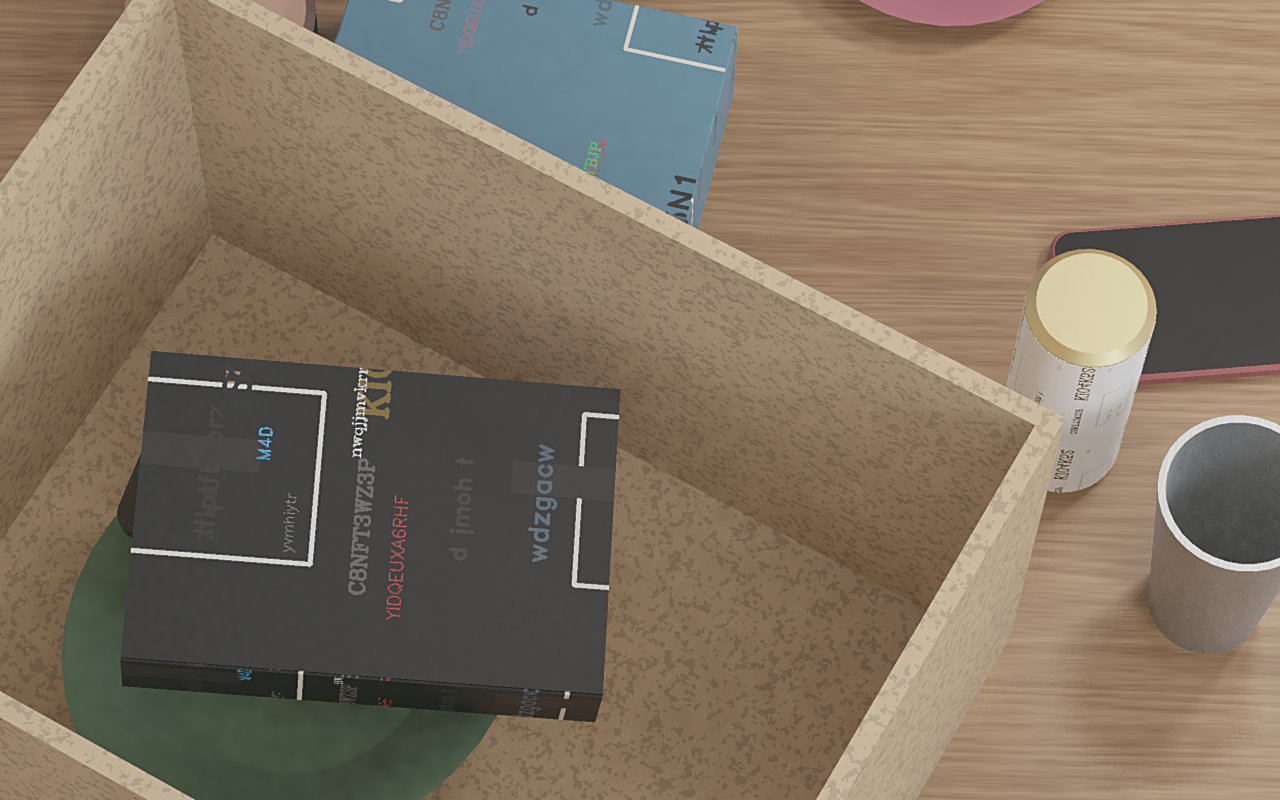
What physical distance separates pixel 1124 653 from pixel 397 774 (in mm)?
325

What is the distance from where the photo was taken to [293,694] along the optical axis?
1.641 m

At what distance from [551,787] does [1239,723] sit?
290 mm

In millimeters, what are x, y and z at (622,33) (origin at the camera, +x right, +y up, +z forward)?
(-8, 159, 1842)

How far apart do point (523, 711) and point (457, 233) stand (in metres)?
0.206

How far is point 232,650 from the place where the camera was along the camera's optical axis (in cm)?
161.5

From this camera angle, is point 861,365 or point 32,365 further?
point 32,365

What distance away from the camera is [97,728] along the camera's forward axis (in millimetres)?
1694

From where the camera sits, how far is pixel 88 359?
1.791m

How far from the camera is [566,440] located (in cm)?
165.8

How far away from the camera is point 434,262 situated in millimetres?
1760

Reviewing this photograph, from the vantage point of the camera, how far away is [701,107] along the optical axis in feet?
5.993

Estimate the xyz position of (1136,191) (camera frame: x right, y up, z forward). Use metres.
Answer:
(0.220, 0.093, 1.881)

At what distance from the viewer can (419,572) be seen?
163.3cm

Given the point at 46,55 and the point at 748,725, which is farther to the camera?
the point at 46,55

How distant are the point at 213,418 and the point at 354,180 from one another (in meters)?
0.138

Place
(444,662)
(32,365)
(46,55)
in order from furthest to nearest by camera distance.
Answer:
(46,55) > (32,365) > (444,662)
